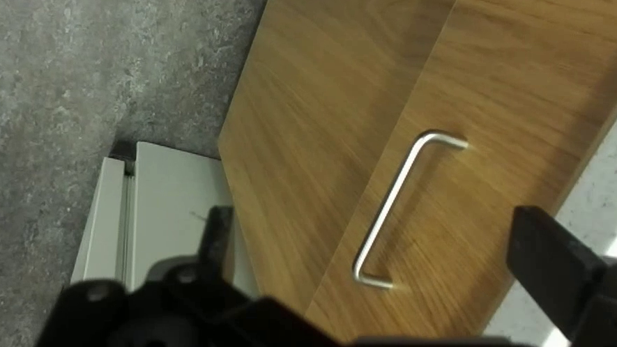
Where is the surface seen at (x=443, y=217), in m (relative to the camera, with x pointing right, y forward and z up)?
(0.077, 0.302, -0.025)

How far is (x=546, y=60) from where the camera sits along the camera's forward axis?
0.261m

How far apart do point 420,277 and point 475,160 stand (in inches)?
2.96

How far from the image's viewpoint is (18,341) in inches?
45.90

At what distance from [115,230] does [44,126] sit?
0.382 metres

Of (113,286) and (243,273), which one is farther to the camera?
(243,273)

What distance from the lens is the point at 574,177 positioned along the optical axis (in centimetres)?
23.1

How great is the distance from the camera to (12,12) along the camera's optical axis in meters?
0.864

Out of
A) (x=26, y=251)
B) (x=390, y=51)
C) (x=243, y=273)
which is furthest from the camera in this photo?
(x=26, y=251)

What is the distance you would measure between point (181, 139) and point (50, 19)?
333mm

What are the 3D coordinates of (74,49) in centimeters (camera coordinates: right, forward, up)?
(-43.5, 91.7, 23.2)

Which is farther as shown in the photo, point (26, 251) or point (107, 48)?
point (26, 251)

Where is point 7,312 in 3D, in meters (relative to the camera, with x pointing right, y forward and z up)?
(-0.684, 1.124, -0.317)

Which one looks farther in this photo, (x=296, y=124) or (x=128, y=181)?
(x=128, y=181)

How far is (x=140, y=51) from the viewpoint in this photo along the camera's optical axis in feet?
3.117

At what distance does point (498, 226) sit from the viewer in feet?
0.865

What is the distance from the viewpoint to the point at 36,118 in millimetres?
954

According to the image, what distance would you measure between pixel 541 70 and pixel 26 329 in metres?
1.254

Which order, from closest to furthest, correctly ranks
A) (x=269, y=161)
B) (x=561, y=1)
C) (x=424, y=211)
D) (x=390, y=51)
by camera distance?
(x=561, y=1) → (x=424, y=211) → (x=390, y=51) → (x=269, y=161)

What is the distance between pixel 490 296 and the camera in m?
0.257

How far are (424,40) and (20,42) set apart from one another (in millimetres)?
803

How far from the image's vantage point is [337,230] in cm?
43.5
